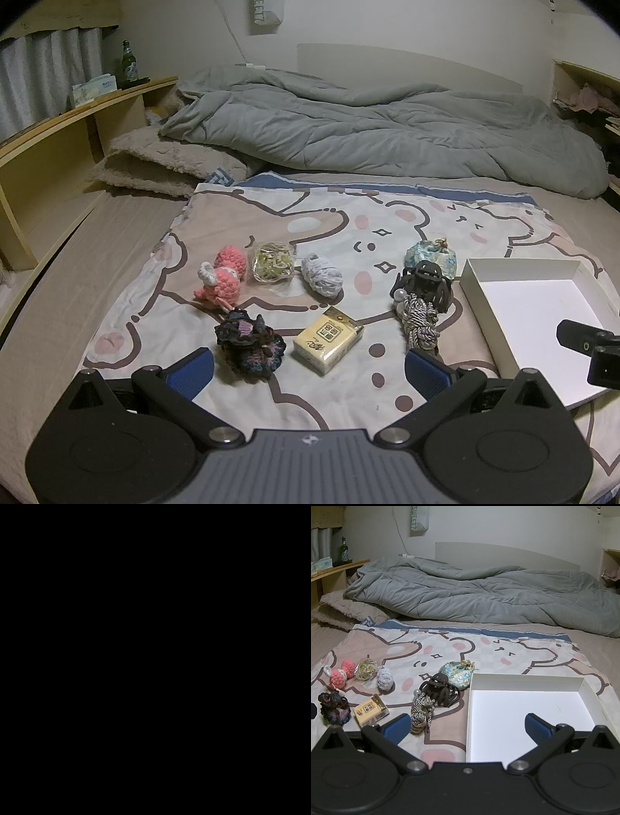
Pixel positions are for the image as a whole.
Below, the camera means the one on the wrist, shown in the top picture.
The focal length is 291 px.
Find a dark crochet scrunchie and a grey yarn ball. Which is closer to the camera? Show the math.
Dark crochet scrunchie: pixel (250, 345), depth ≈ 31.2 cm
Grey yarn ball: pixel (322, 274), depth ≈ 41.5 cm
Compare the depths: 31.2 < 41.5
Closer to the camera: dark crochet scrunchie
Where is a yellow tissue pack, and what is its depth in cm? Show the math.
Position in the image: (328, 345)
Endpoints: (306, 361), (348, 316)
Size in pixels = √((348 − 306)² + (361 − 316)²) = 62 px
True size ≈ 7.7 cm
Distance = focal length × true size ÷ size in pixels = 291 × 7.7 ÷ 62 = 36.1 cm
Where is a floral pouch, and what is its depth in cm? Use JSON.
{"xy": [430, 254], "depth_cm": 45.6}
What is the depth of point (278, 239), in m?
0.543
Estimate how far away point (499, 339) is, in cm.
31.3
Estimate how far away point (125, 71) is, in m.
0.829
